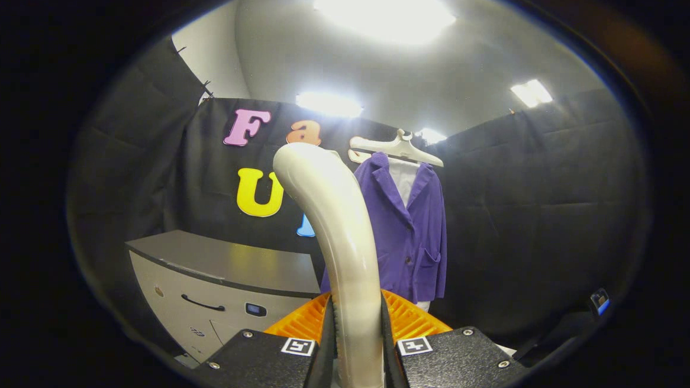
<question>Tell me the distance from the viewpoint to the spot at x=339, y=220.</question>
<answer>11.8 centimeters</answer>
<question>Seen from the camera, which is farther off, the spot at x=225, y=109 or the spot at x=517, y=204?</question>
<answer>the spot at x=225, y=109</answer>
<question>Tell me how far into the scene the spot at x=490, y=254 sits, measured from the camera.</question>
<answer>66.6 centimeters</answer>
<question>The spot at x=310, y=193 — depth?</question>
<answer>12.5 centimeters</answer>
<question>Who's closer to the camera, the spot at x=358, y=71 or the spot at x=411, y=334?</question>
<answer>the spot at x=411, y=334</answer>
